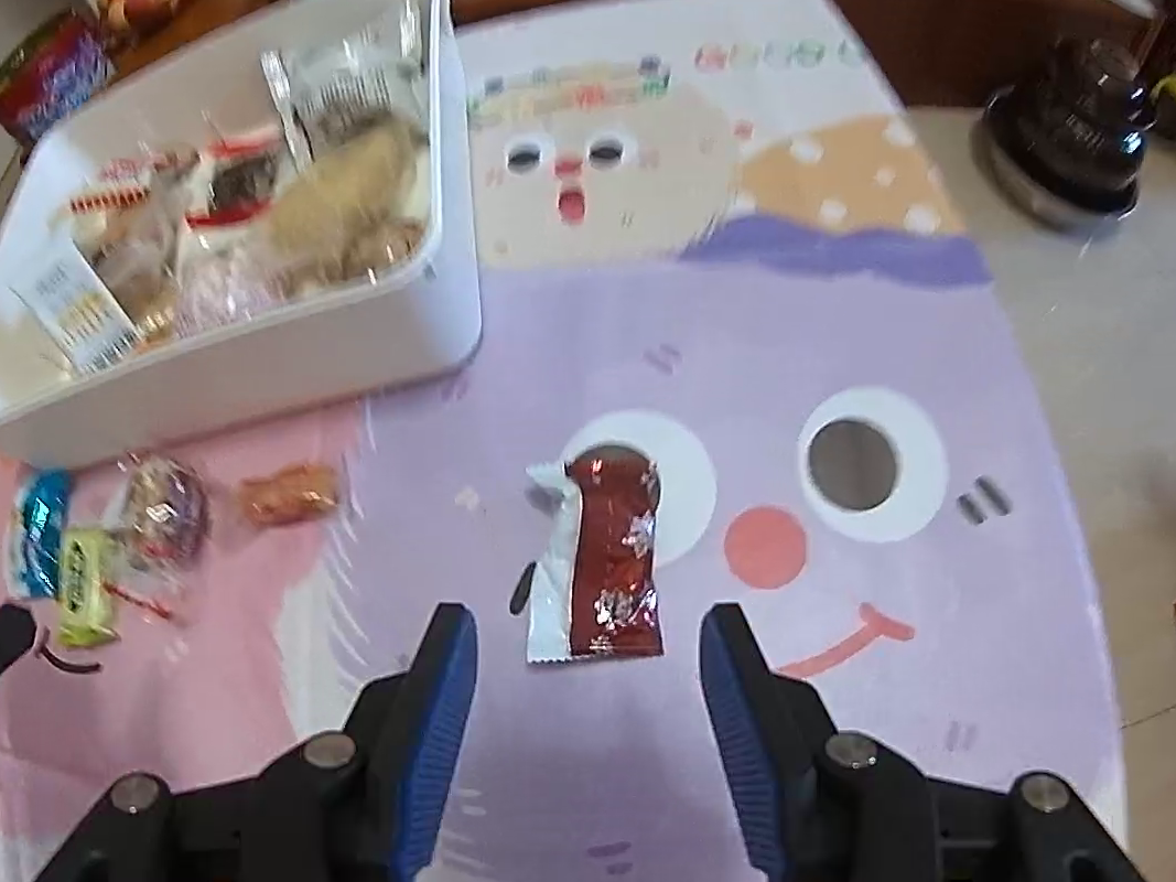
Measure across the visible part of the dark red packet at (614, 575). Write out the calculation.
Physical size ~ 7.8 cm
Edges: (612, 452), (616, 656)
Apparent size = sqrt((616 - 612)**2 + (656 - 452)**2) = 204 px
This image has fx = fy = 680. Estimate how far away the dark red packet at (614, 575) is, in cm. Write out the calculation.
Depth = focal length * physical size / apparent size = 680 * 7.8 / 204 = 26.0 cm
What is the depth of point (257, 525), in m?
0.287
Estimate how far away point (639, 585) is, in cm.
24.4
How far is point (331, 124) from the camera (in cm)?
32.6
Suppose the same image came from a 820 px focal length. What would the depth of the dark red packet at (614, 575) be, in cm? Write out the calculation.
Depth = focal length * physical size / apparent size = 820 * 7.8 / 204 = 31.4 cm
